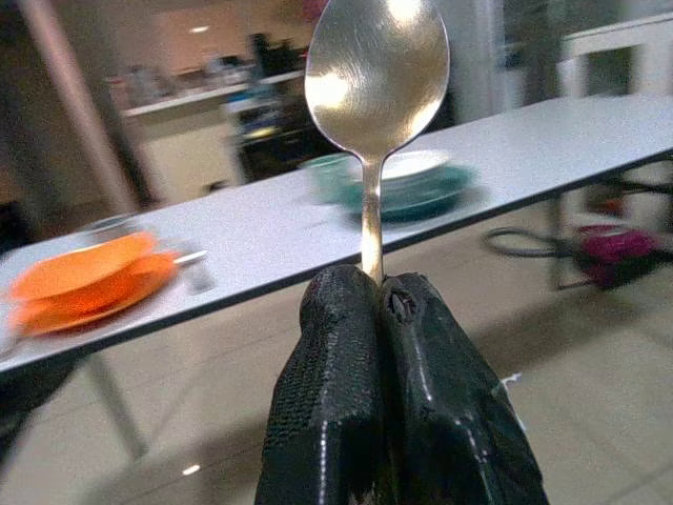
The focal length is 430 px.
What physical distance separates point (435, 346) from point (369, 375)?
0.012m

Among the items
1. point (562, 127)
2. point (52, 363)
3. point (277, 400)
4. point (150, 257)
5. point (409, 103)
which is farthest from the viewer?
point (562, 127)

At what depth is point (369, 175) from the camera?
130 millimetres

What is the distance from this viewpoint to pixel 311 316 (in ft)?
0.254

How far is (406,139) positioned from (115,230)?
2.081 feet

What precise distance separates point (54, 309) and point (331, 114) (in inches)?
18.97

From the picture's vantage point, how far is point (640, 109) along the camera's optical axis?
0.883 metres

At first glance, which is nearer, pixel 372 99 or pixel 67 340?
pixel 372 99

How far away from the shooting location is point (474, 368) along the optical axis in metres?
0.064

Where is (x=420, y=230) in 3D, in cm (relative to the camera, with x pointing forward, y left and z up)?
(54.5, -10.1, 2.7)

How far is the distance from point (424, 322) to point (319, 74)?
9.3cm

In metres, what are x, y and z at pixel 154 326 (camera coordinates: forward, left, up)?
(0.463, 0.201, -0.080)

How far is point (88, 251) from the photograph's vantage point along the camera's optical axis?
0.606 m

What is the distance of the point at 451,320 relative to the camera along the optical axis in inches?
2.91

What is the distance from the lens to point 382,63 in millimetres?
125

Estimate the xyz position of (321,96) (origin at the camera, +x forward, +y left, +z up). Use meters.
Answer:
(0.131, 0.006, 0.048)

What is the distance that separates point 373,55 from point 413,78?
0.048 feet

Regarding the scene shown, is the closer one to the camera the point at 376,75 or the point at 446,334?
the point at 446,334

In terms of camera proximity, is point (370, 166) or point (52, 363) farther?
point (52, 363)

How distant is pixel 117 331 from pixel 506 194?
520 mm

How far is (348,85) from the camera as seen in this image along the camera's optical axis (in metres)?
0.128

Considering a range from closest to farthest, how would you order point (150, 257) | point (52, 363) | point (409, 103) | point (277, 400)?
point (277, 400) < point (409, 103) < point (52, 363) < point (150, 257)

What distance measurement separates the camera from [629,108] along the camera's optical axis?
919 mm
